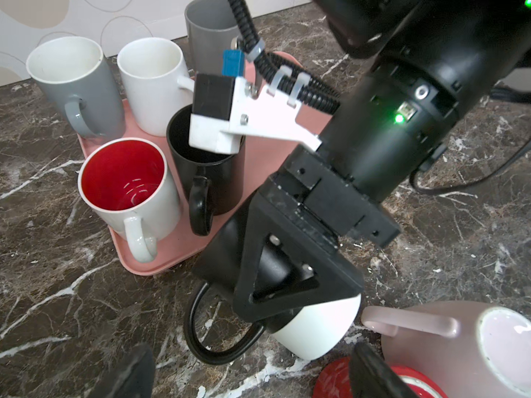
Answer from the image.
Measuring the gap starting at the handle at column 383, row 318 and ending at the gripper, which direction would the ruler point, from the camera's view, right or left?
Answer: left
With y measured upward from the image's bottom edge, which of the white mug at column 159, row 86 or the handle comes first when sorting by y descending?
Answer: the white mug
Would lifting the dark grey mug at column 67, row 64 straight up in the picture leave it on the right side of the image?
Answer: no
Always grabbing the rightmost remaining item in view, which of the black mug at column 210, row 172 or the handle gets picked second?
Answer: the black mug
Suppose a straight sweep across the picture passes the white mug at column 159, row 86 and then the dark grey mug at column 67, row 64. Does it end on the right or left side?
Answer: left
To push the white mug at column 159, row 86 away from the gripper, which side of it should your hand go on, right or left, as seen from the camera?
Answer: right
